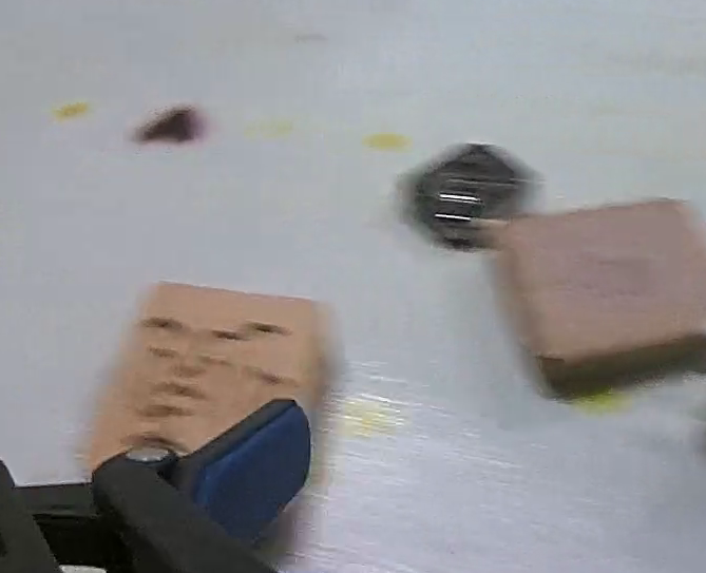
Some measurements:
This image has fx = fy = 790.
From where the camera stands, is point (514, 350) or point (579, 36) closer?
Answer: point (514, 350)
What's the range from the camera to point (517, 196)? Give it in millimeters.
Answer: about 301 mm
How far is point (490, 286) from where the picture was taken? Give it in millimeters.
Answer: about 282 mm
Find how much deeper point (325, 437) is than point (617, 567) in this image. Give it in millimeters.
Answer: about 40 mm
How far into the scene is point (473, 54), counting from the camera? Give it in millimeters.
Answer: about 386 mm
